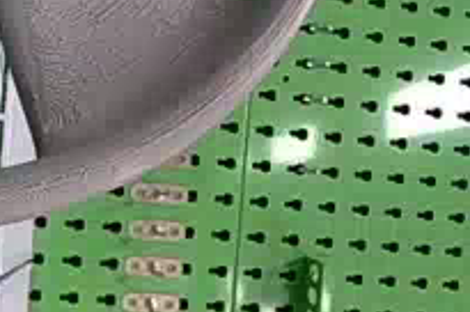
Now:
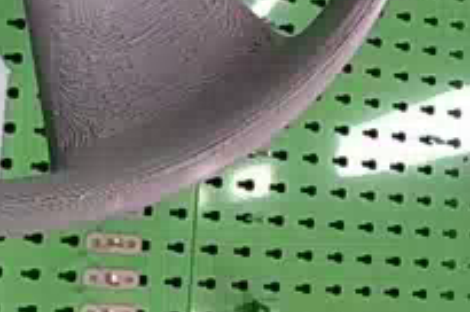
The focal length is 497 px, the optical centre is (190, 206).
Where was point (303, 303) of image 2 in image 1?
[358, 260]
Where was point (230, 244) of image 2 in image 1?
[281, 196]
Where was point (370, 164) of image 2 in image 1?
[435, 112]
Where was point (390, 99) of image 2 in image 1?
[460, 42]
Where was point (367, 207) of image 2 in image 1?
[431, 159]
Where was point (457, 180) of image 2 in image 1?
out of view
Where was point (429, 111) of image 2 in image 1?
out of view
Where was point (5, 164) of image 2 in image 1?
hidden
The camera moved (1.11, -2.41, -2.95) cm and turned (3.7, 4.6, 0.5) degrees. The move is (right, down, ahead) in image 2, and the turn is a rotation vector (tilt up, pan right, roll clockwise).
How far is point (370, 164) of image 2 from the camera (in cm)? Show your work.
Match in image 1: (435, 112)
Lens distortion: small
Corrected for the turn = (435, 112) rotated by (-3.7, -4.6, -0.5) degrees = (384, 146)
Shift in y = 146 - 164 = -18 px
Pixels from centre = 146 - 206 = -60 px
Depth = (focal length * move down - pixels from centre * move ahead) / shift = (497 * (-2.41) - (-60) * (-2.95)) / (-18) = (-1197.77 - 177) / (-18) = -1374.77 / (-18) = 76.4 cm
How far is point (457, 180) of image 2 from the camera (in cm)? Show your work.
Match in image 1: out of view, so can't triangulate
Depth by eye ≈ 78.3 cm
